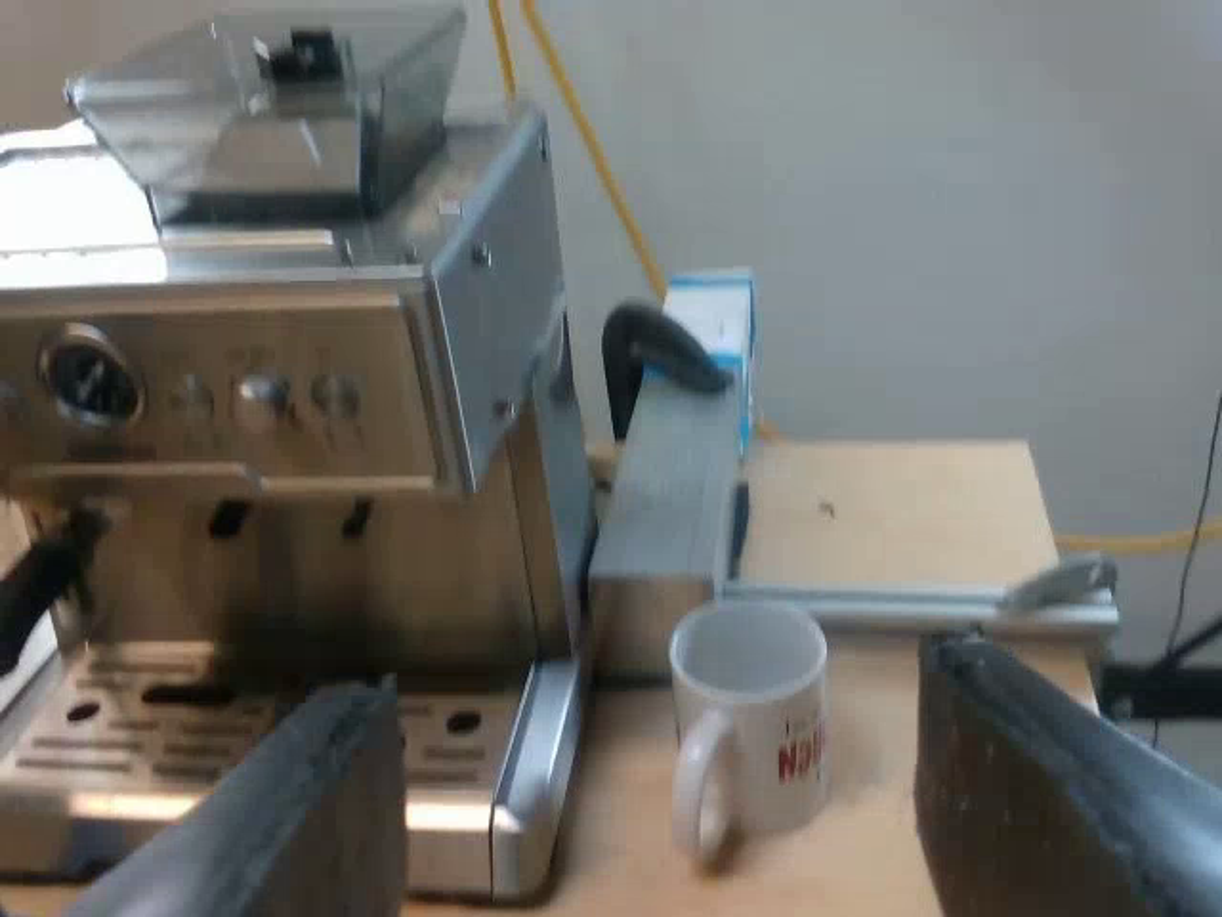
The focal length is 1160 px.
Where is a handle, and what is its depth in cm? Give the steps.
Pixel: (701, 797)
Edges: (700, 862), (703, 715)
Apparent span = sqrt((703 - 700)**2 + (862 - 715)**2) = 147 px
Real span ~ 7.3 cm
Distance = focal length * real span / apparent span = 1160 * 7.3 / 147 = 57.6 cm
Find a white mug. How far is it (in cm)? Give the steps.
Pixel: (749, 663)
Edges: (749, 604), (749, 831)
Apparent span = 831 - 604 = 227 px
Real span ~ 11.9 cm
Distance = focal length * real span / apparent span = 1160 * 11.9 / 227 = 60.8 cm
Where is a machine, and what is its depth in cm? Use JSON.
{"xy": [294, 449], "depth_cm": 49.5}
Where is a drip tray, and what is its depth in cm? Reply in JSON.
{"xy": [134, 736], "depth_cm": 64.4}
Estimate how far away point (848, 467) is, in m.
0.94
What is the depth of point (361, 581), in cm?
66.8
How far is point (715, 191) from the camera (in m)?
1.36
